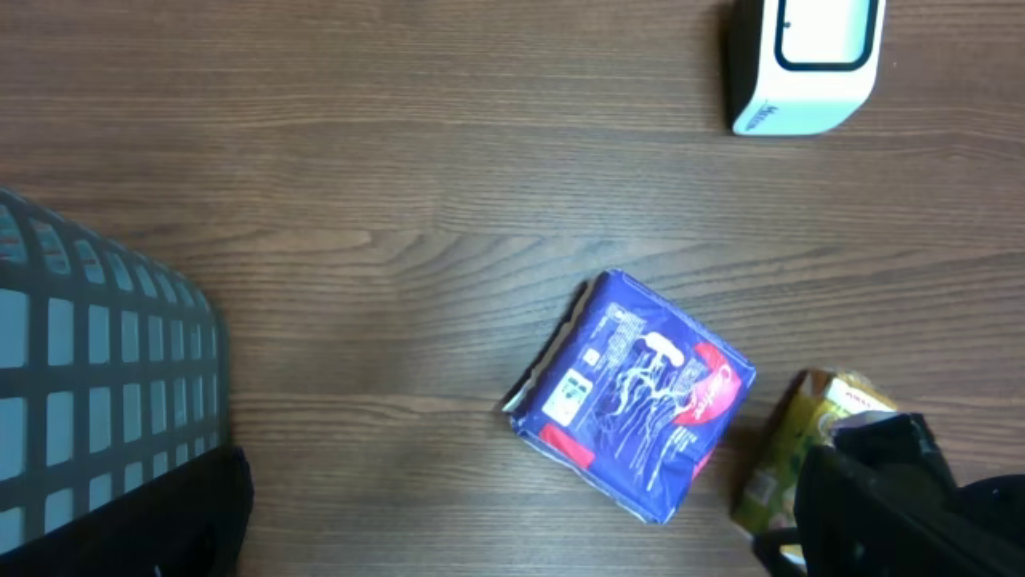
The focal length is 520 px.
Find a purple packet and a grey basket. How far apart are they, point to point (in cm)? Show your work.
Purple packet: at (625, 403), depth: about 33.7 cm
Grey basket: at (112, 327), depth: about 23.1 cm
Offset across the image: about 25.8 cm
Depth offset = 33.7 - 23.1 = 10.6 cm
Straight-line distance = sqrt(offset across the image^2 + depth offset^2) = sqrt(25.8^2 + 10.6^2) = 27.9 cm
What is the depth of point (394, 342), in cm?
39.3
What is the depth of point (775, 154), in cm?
42.9
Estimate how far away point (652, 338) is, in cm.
34.4
